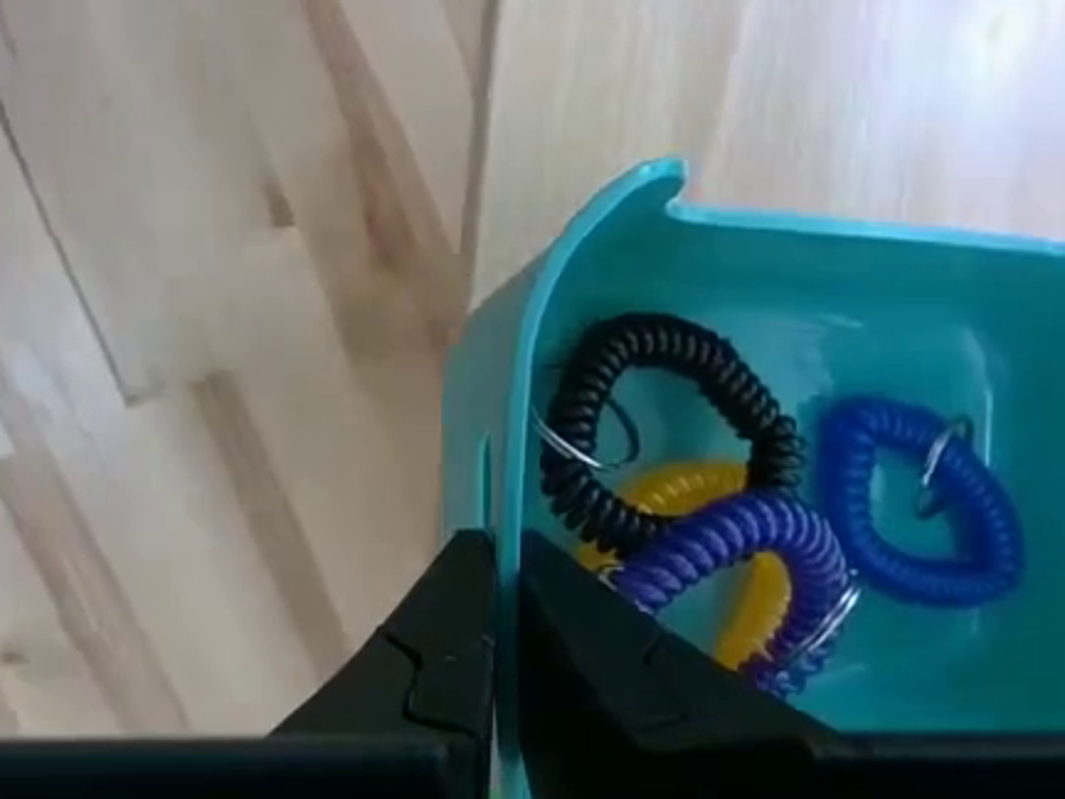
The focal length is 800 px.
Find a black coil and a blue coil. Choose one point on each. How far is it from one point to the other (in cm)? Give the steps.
Black coil: at (634, 341), depth: about 16.1 cm
Blue coil: at (871, 422), depth: about 18.5 cm
Gap in the image plane: about 6.3 cm
Depth gap = 18.5 - 16.1 = 2.4 cm
Straight-line distance = sqrt(gap in the image plane^2 + depth gap^2) = sqrt(6.3^2 + 2.4^2) = 6.7 cm
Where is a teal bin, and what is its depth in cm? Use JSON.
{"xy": [1051, 341], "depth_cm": 18.7}
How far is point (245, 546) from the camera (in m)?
0.34
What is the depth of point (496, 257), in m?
0.35
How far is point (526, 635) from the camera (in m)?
0.09
